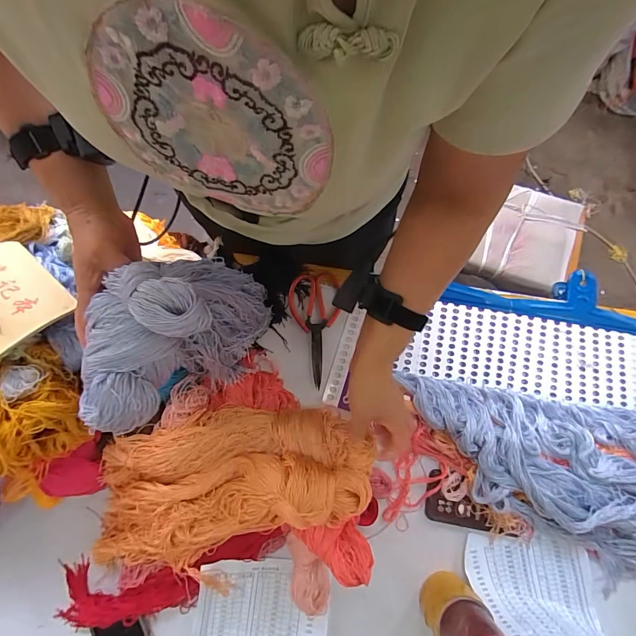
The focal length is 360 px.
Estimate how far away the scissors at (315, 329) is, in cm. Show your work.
Edges: (311, 271), (318, 390)
Real span across the view ≈ 21.5 cm
Span in the image = √((318 - 311)² + (390 - 271)²) = 119 px
Distance = focal length × real span / span in the image = 360 × 21.5 / 119 = 65.0 cm
